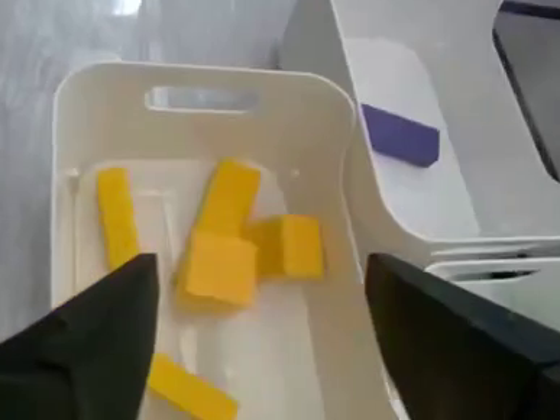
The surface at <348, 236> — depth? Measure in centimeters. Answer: 23.5 cm
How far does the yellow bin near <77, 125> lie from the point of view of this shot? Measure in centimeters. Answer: 20.7 cm
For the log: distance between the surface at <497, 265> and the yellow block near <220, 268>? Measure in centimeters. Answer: 12.7 cm
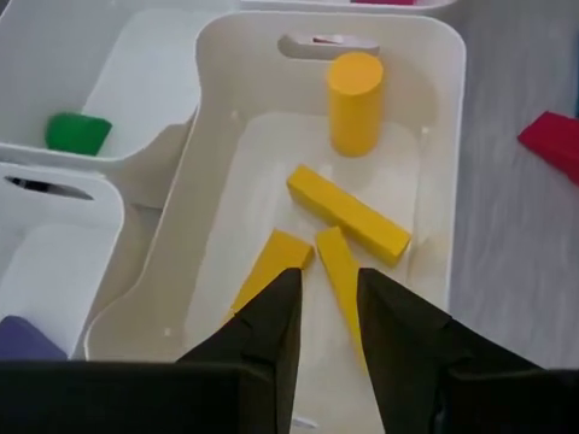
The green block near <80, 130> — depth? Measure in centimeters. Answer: 28.0 cm
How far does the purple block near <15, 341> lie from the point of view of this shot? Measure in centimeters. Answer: 22.7 cm
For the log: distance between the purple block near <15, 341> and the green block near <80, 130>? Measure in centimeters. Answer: 14.7 cm
